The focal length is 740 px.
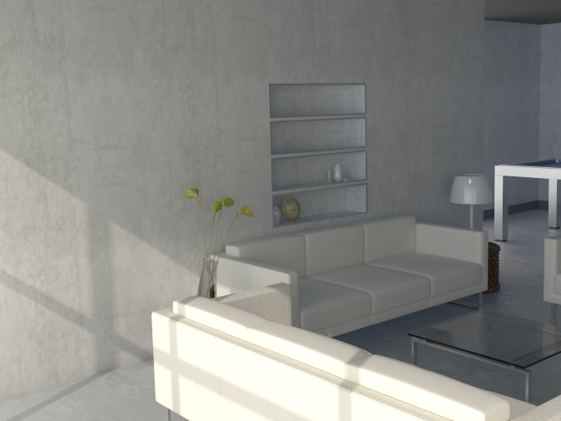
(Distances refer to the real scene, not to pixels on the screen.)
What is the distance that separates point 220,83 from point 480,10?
2829 mm

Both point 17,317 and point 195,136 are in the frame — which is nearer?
point 17,317

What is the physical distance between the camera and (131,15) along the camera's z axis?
427 cm

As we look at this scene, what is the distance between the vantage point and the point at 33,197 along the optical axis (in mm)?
4012

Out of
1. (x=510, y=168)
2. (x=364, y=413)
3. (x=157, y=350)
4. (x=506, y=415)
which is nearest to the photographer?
(x=506, y=415)

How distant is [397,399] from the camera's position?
2.38 meters

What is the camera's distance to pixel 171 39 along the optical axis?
445 centimetres

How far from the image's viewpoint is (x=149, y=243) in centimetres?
450

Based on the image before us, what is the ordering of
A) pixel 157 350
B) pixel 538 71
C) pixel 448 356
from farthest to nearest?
pixel 538 71 → pixel 448 356 → pixel 157 350

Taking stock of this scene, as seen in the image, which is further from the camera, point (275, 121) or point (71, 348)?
point (275, 121)

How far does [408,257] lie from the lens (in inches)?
216

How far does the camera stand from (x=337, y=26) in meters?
5.30

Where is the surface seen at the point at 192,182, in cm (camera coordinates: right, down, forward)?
(-55, -18, 465)

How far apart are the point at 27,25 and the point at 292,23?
1.85 m

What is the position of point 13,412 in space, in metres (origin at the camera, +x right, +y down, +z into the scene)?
(-1.37, 1.04, 3.83)

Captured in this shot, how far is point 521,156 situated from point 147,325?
6808 mm

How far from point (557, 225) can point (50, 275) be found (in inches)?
250

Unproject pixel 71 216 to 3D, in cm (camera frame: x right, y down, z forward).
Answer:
(-118, 3, 416)

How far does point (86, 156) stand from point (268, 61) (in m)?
1.44

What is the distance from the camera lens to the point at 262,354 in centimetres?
283

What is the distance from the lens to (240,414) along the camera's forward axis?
117 inches

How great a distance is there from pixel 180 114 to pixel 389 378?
2616 mm

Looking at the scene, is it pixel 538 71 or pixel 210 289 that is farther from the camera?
pixel 538 71
